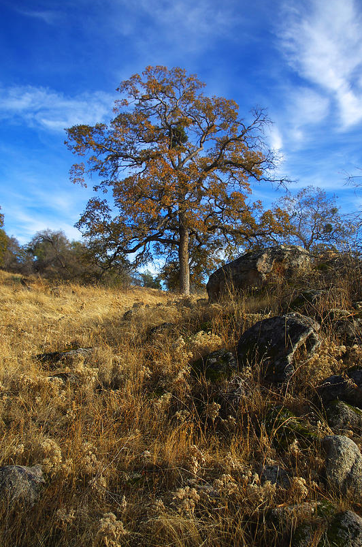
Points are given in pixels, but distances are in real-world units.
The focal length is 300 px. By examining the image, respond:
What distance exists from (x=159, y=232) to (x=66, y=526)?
17.7 m

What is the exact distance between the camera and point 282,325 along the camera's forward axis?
4.15 m

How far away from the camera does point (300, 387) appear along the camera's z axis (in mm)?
3528

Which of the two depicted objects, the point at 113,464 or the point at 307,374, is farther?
the point at 307,374

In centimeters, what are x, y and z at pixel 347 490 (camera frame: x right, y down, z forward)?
(119, 156, 216)

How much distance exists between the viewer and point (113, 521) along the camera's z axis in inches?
79.5

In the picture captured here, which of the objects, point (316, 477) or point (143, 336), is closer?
point (316, 477)

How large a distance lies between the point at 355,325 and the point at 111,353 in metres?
3.67

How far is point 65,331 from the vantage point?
659cm

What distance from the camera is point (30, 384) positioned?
156 inches

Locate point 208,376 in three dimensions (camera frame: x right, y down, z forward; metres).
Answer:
(0.36, 1.34, 3.93)

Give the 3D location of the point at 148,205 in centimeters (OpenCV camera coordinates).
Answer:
(-170, -358, 1580)

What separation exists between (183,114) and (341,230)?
56.9ft

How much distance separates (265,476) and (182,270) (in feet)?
55.9

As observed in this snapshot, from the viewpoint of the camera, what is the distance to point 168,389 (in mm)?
3892

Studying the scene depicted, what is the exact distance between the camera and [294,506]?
6.59ft

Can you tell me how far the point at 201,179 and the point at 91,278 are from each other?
939cm

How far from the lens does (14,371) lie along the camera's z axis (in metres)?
4.38

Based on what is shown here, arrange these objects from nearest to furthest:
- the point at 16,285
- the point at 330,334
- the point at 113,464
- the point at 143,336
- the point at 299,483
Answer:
the point at 299,483
the point at 113,464
the point at 330,334
the point at 143,336
the point at 16,285

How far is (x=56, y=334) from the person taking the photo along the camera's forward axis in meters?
6.29

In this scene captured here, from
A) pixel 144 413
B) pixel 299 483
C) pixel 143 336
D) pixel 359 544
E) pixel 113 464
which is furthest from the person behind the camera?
pixel 143 336

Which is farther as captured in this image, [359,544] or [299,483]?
[299,483]

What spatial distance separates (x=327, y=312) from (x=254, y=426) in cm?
237
